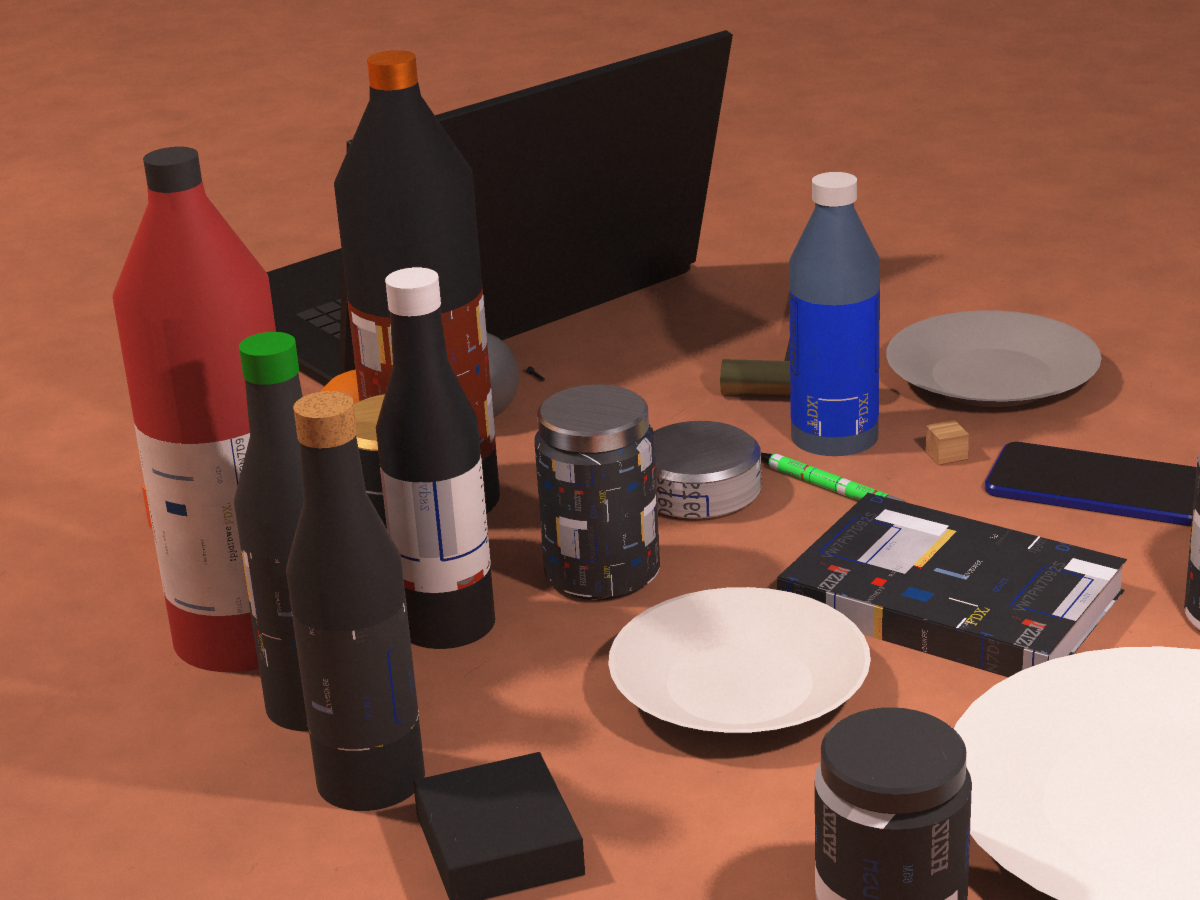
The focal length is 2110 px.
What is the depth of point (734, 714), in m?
1.195
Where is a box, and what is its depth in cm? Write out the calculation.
Location: (498, 828)
Endpoints: (428, 844), (568, 810)
Apparent size = sqrt((568 - 428)^2 + (844 - 810)^2) = 144 px
Actual size: about 7.4 cm
Depth = focal length * actual size / apparent size = 2110 * 7.4 / 144 = 108.4 cm
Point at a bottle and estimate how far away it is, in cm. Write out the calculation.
Location: (192, 401)
Endpoints: (167, 147), (254, 669)
Apparent size = sqrt((254 - 167)^2 + (669 - 147)^2) = 529 px
Actual size: about 31.7 cm
Depth = focal length * actual size / apparent size = 2110 * 31.7 / 529 = 126.4 cm
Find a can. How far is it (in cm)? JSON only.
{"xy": [705, 470], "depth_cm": 138.7}
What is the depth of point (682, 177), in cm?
169.2
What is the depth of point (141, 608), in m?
1.337
